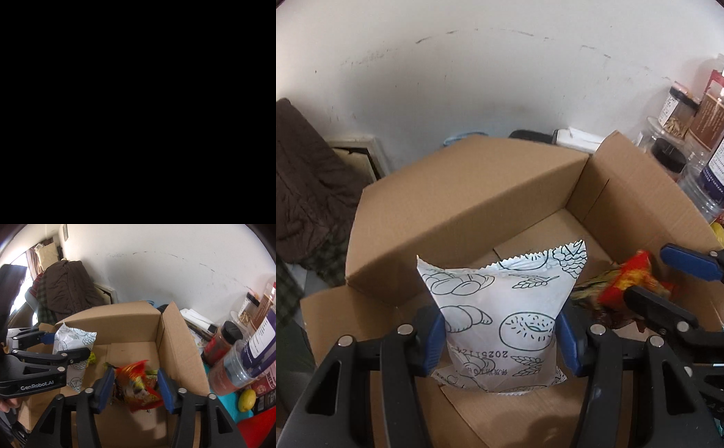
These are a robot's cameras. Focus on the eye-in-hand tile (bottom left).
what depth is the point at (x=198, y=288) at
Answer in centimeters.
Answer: 26.7 centimetres
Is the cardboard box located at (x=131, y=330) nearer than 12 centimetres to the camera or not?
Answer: no
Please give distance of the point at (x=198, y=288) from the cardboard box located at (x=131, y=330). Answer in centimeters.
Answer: 26.1 centimetres
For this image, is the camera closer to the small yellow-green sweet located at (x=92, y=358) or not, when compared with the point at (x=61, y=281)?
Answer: yes
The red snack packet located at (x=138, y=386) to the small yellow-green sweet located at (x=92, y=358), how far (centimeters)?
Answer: 13.1 centimetres
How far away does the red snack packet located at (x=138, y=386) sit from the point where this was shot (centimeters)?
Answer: 12.3 centimetres
